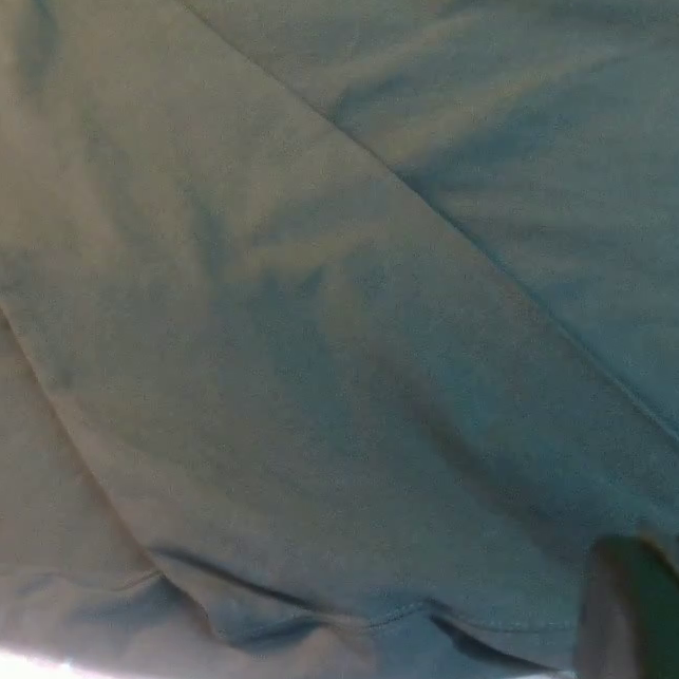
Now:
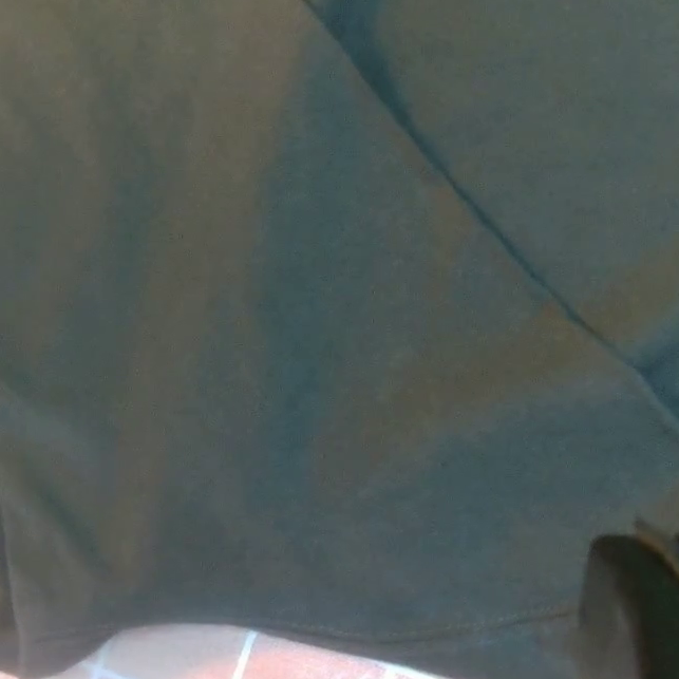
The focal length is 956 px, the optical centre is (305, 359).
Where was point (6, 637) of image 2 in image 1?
out of view
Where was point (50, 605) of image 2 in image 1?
out of view
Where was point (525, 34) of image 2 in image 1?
[567, 312]
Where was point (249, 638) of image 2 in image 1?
out of view
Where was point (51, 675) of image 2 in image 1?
out of view
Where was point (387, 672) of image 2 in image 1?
out of view
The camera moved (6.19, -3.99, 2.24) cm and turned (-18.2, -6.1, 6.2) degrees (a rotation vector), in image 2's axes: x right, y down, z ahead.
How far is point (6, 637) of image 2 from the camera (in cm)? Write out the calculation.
Match in image 1: out of view, so can't triangulate
Estimated depth ≈ 34.1 cm
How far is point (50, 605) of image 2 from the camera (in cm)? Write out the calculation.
Match in image 1: out of view, so can't triangulate
Estimated depth ≈ 33.7 cm
